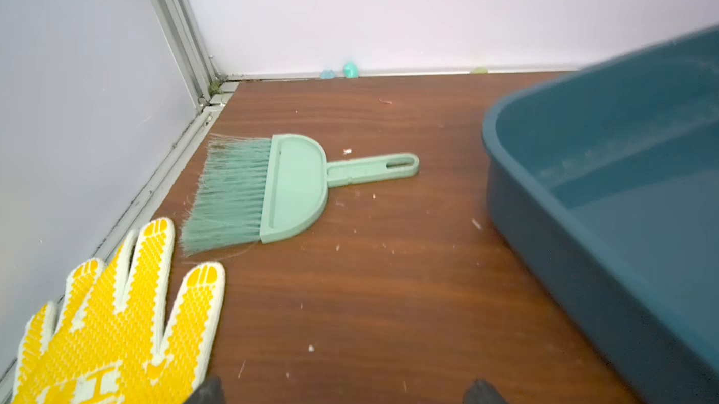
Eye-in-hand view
If y grows downward from the top of the photo, does the mint brush seen at [268, 189] have a bigger y than the yellow glove seen at [104, 336]?

No

If y grows downward from the top of the photo, does the yellow glove seen at [104, 336] have a smaller y than the mint brush seen at [268, 189]?

No

If a sheet were pulled sideways across the picture so it covered the mint brush seen at [268, 189] before the yellow glove seen at [104, 336], which side would it come from, right or left?

Right

Which direction, left or right, do you sweep the yellow glove seen at [104, 336] to get it closer to the gripper, as the camera sees it?

Right

